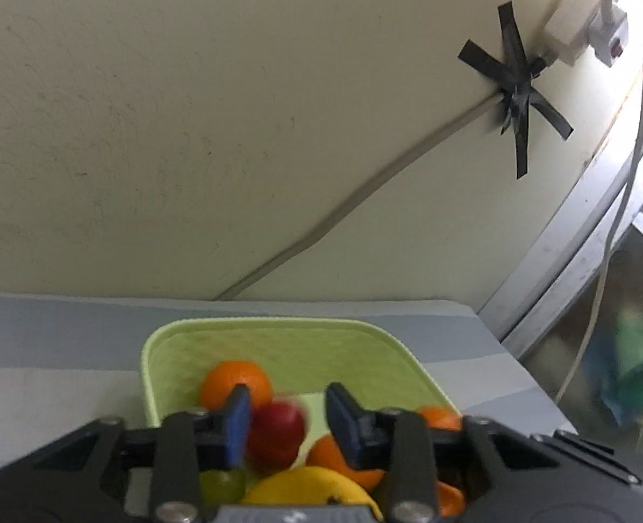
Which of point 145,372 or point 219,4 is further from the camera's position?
point 219,4

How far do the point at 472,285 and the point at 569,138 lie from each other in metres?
0.242

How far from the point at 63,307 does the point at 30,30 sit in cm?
17.7

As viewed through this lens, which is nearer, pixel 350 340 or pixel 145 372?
pixel 145 372

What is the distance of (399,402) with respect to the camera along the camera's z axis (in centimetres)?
25.3

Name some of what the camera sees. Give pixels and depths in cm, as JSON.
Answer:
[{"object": "yellow fruit", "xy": [312, 488], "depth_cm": 13.3}, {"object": "green basket", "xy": [285, 340], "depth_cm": 23.5}]

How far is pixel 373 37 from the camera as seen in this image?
231mm

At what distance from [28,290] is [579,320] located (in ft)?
2.236

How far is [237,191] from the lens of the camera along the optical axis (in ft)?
0.859

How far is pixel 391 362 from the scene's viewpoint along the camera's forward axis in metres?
0.263

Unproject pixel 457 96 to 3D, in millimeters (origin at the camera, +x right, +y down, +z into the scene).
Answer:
(111, -136, 295)

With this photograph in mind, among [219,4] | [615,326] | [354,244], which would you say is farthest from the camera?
[615,326]

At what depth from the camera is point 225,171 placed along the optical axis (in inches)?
9.75

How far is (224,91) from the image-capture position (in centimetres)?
21.3

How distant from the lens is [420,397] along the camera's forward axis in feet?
0.805

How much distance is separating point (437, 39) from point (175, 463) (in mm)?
296

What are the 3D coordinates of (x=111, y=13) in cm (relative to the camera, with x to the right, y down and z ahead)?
(-10.0, -12.7, 15.1)

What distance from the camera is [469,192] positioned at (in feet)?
1.258
